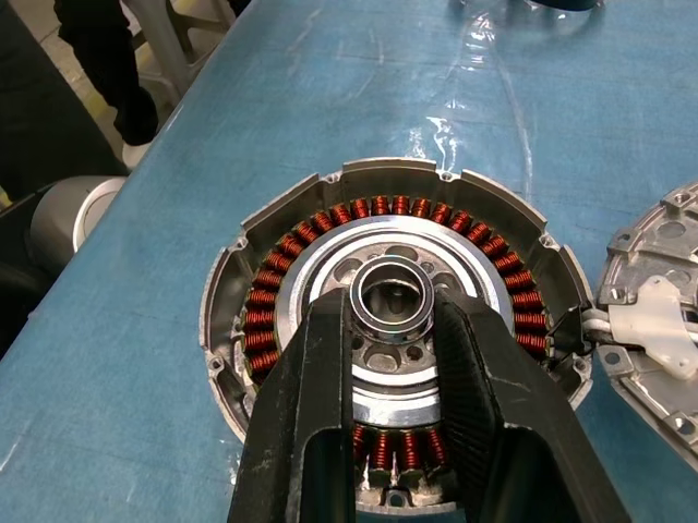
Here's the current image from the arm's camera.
[request] Pixel (219, 81) and pixel (46, 328): distance in centimetres? Round it.
[reply] The actual distance between pixel (219, 81) and pixel (46, 328) is close to 15 cm.
[request] Give me the depth of pixel (289, 378). Report lengths in centimetres. Round it.
[reply] The range from the camera to pixel (289, 378) is 7 cm.
[request] Compare pixel (469, 455) with pixel (428, 344): which one is closer to the camera?
[reply] Out of pixel (469, 455) and pixel (428, 344), closest to the camera is pixel (469, 455).
[request] Less than 35 cm from the camera: is that where pixel (93, 369) is? (Y/N)
[reply] Y.
[request] Of the two, pixel (621, 129) and pixel (46, 328), which is closest to the camera?
[reply] In this photo, of pixel (621, 129) and pixel (46, 328), the one closer to the camera is pixel (46, 328).
[request] Straight-line distance, pixel (469, 455) to pixel (428, 344) in centimetres? Round it.
[reply] Measured point to point, pixel (469, 455) and pixel (428, 344) are 4 cm apart.
[request] In this image, is pixel (219, 81) over 15 cm away from the camera? (Y/N)
[reply] Y.
[request] Distance, pixel (93, 369) to pixel (289, 378) in centimetres? Round it.
[reply] The 3D distance between pixel (93, 369) and pixel (289, 378) comes to 11 cm.
